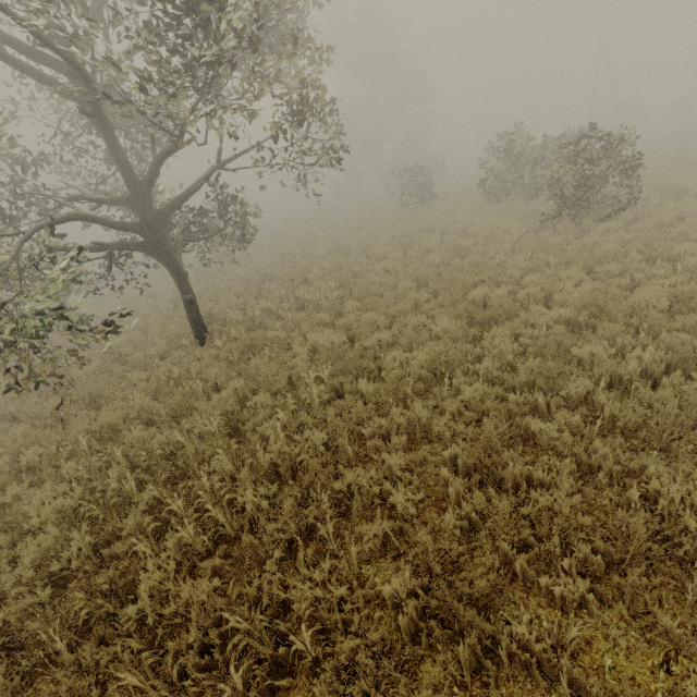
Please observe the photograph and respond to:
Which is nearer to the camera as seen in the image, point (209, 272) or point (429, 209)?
point (209, 272)

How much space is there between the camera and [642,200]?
12.8 metres

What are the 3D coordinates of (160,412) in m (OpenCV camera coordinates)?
(-3.79, 1.29, 7.04)

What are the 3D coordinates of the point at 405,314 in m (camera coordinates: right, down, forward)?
(1.39, -0.84, 8.50)

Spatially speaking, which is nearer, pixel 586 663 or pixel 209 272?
pixel 586 663

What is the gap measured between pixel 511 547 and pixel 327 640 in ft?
6.60

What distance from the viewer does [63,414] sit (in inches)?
319

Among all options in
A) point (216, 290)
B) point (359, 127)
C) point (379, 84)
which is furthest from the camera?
point (379, 84)

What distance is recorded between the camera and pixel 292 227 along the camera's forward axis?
30125 mm

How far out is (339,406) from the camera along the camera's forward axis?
19.4ft

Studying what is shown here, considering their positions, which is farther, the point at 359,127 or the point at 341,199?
the point at 341,199

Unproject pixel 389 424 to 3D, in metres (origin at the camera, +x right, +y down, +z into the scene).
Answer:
(0.65, 1.21, 5.55)

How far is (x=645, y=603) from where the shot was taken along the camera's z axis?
2949 millimetres

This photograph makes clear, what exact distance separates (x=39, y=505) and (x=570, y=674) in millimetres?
6816

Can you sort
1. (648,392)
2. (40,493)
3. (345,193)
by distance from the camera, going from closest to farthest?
(648,392)
(40,493)
(345,193)

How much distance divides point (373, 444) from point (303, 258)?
13857mm

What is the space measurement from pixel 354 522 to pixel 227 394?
149 inches

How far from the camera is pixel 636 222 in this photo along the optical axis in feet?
35.3

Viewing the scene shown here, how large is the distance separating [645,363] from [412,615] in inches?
188

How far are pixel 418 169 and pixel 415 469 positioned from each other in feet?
79.3

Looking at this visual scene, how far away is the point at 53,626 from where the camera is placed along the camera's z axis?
3.54 metres

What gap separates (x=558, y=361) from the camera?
215 inches

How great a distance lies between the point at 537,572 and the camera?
3.34 metres
